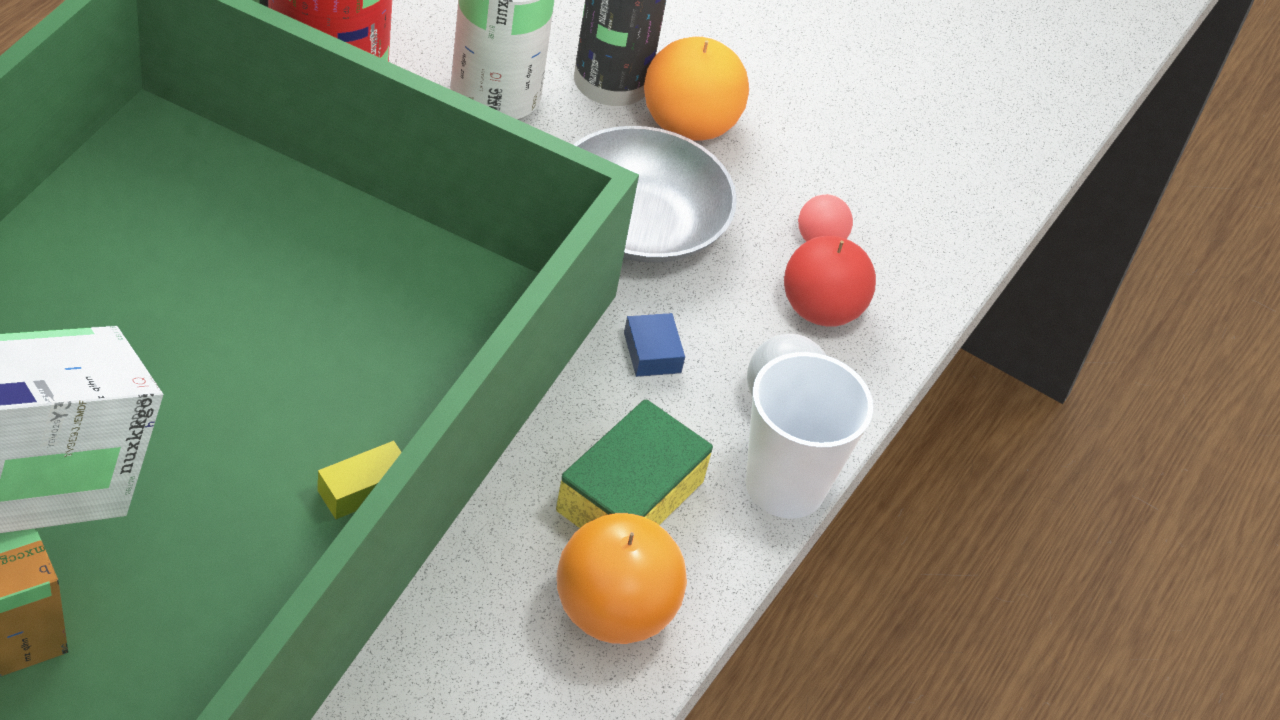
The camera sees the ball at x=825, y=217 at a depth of 5ft.
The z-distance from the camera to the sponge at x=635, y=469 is 4ft.
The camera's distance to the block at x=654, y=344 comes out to 5ft.
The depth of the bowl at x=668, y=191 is 5ft.
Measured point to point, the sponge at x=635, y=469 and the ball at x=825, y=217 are 1ft apart.
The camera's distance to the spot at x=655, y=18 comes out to 5ft.
